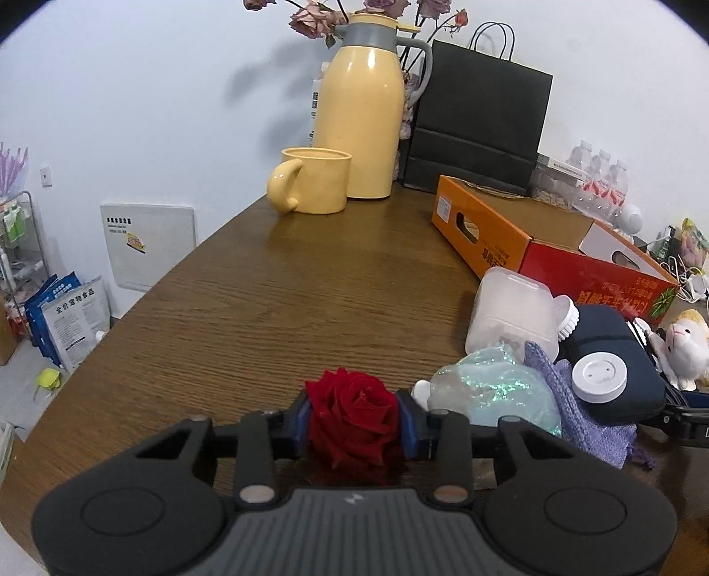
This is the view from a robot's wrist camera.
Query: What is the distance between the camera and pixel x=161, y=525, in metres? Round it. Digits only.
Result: 0.04
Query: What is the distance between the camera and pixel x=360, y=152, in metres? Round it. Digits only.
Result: 0.44
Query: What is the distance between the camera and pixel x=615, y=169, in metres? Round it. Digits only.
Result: 0.57
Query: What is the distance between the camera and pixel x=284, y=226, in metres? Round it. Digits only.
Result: 0.37
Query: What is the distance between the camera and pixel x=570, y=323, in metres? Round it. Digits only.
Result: 0.23
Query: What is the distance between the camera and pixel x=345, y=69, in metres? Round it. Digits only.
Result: 0.37
